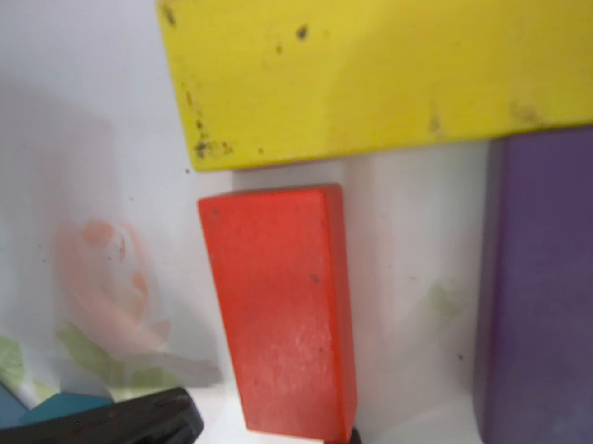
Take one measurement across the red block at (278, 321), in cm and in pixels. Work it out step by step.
Actual size ≈ 5.7 cm
Edges: (269, 190), (287, 435)
Apparent size = √((287 − 269)² + (435 − 190)²) = 246 px
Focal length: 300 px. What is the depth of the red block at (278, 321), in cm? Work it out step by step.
Depth = focal length × actual size ÷ apparent size = 300 × 5.7 ÷ 246 = 7.0 cm
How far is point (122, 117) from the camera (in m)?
0.078
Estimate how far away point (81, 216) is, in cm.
9.2
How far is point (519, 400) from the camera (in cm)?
6.1
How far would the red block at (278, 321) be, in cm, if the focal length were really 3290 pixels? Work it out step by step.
Depth = focal length × actual size ÷ apparent size = 3290 × 5.7 ÷ 246 = 76.2 cm
